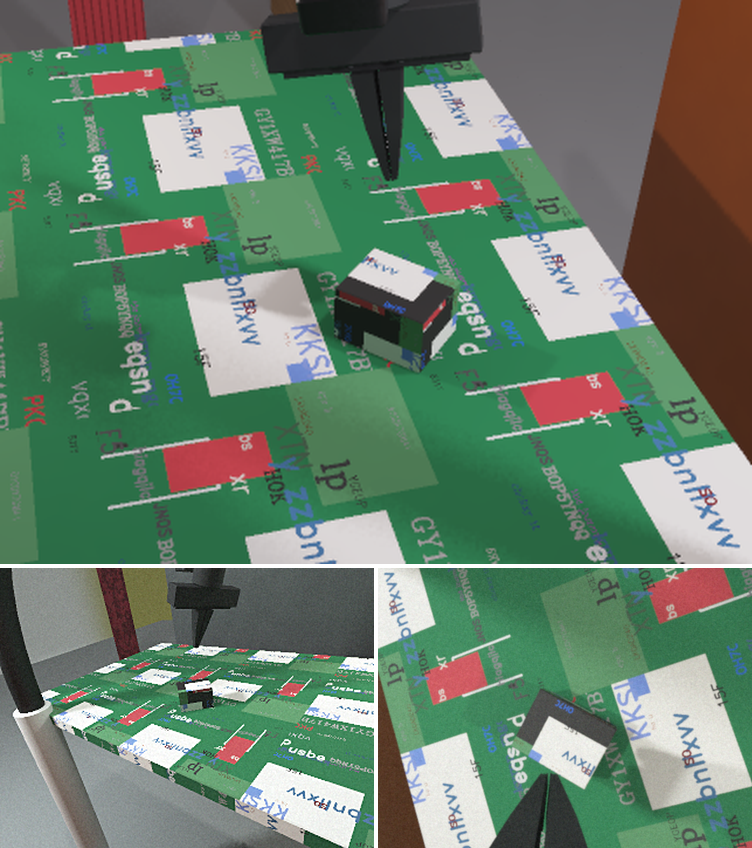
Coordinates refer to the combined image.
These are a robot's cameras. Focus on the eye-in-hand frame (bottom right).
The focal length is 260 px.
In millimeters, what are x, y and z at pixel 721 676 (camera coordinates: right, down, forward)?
(147, -30, 249)

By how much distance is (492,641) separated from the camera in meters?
0.290

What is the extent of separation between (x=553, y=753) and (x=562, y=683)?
81 millimetres

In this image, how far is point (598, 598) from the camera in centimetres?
27.0

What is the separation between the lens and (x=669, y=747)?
25.7 centimetres

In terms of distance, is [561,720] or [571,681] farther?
[571,681]

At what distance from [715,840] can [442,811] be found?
28.4 centimetres

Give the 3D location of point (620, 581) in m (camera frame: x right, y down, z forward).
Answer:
(0.056, -0.128, 0.266)

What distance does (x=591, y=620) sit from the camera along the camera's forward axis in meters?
0.271

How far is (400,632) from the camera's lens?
31.0cm

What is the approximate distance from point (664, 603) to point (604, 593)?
0.060 metres

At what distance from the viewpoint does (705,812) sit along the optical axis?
9.89 inches

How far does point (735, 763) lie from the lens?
24.7 cm

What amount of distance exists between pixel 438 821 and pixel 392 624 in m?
0.236

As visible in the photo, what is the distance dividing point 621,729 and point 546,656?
10.8 centimetres

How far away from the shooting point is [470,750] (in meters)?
0.294

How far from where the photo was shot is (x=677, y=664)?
256mm

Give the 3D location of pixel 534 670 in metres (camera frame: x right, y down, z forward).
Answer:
(-0.033, -0.040, 0.281)

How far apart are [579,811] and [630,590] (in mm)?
231
